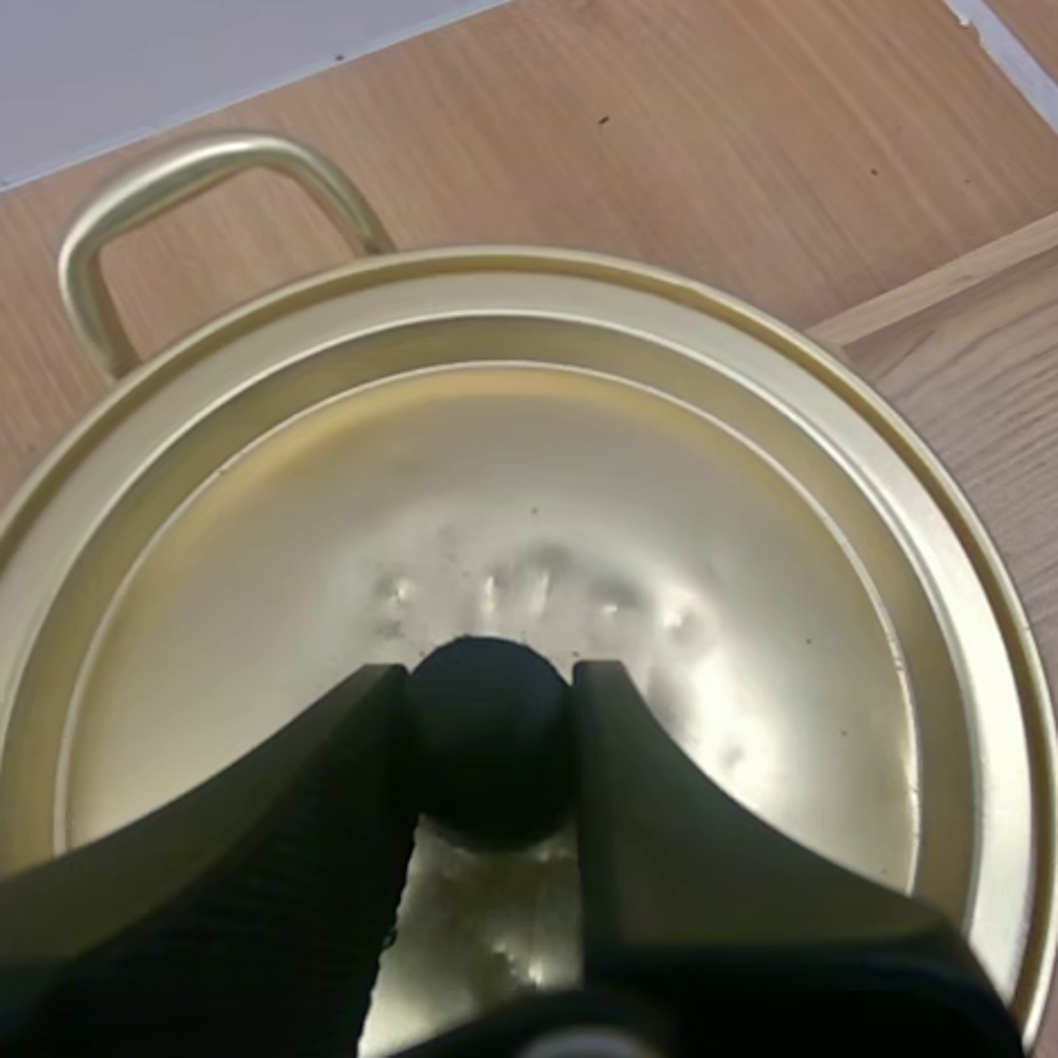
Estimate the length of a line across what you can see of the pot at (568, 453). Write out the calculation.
Physical size: about 14.9 cm
Opposite edges: (3, 516), (1030, 631)
Size in pixels = sqrt((1030 - 3)^2 + (631 - 516)^2) = 1033 px
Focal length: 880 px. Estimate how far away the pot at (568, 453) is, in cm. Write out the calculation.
Depth = focal length * physical size / size in pixels = 880 * 14.9 / 1033 = 12.7 cm
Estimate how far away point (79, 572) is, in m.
0.12
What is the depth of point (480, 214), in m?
0.23
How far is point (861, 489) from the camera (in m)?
0.13
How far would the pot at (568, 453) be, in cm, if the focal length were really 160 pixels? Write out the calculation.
Depth = focal length * physical size / size in pixels = 160 * 14.9 / 1033 = 2.3 cm
